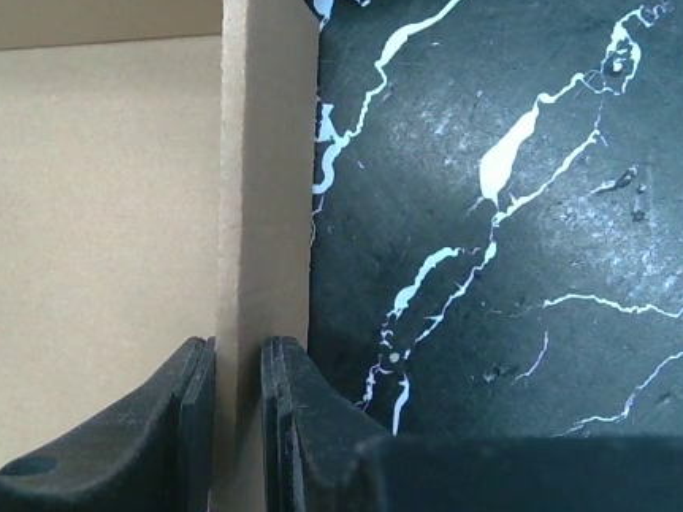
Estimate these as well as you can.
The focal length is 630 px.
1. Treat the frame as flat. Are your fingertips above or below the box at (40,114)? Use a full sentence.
The fingertips appear below the box at (40,114) in the frame.
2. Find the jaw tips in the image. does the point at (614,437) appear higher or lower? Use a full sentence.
The point at (614,437) is lower in the image.
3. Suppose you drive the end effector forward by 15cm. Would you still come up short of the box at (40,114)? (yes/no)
no
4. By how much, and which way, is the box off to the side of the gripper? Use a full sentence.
Centering the tool tip on the box calls for a sideways translation of 6.9cm to the left.
